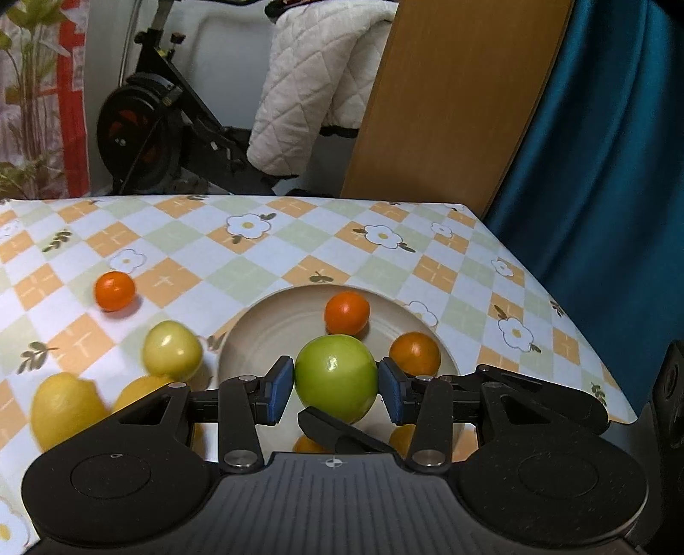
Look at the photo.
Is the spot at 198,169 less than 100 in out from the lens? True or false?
True.

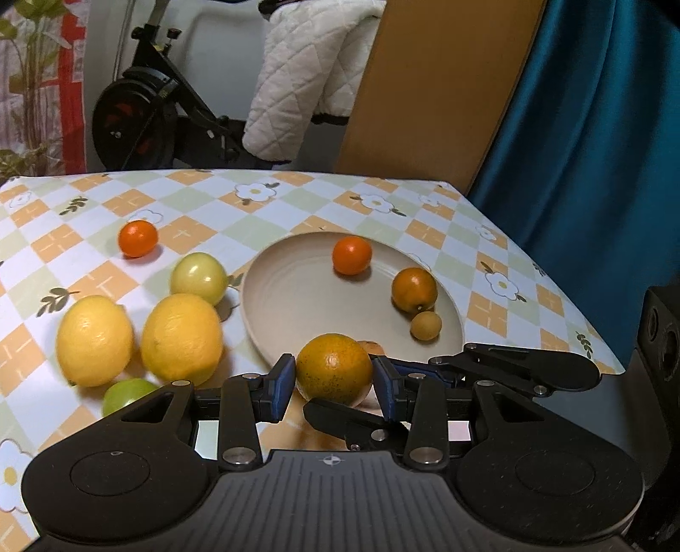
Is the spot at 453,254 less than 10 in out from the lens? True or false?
False.

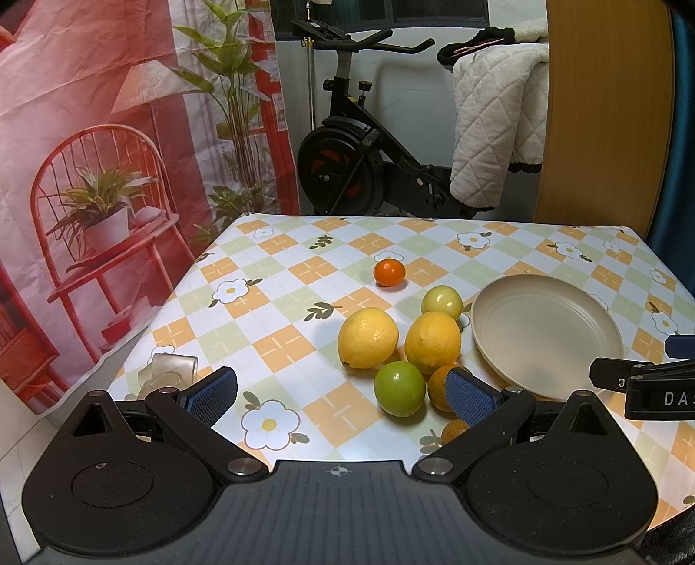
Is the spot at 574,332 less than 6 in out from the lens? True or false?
False.

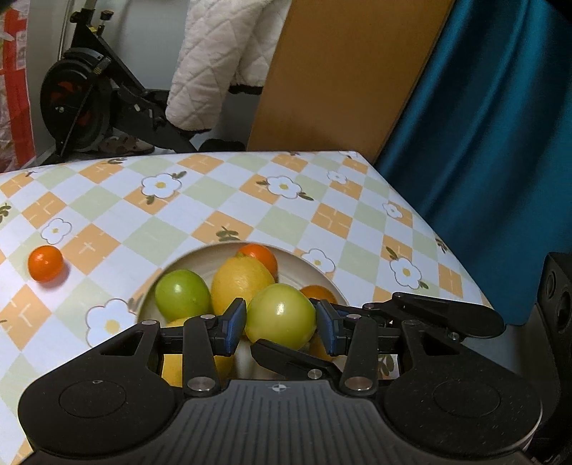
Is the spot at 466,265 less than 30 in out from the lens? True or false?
True.

